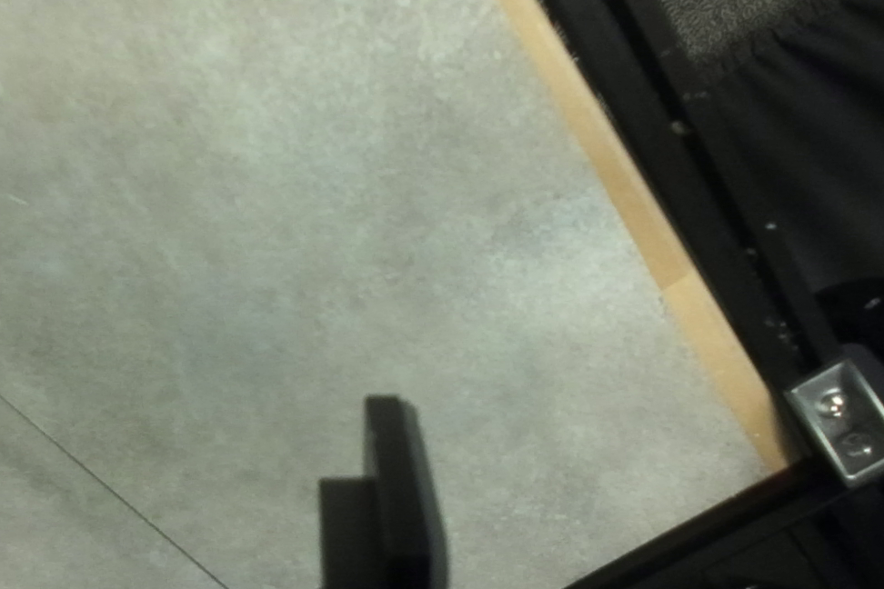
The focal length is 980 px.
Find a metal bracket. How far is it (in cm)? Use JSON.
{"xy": [845, 418], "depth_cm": 28.2}
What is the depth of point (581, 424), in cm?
28.7
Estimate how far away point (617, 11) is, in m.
0.225
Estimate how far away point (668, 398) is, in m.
0.284
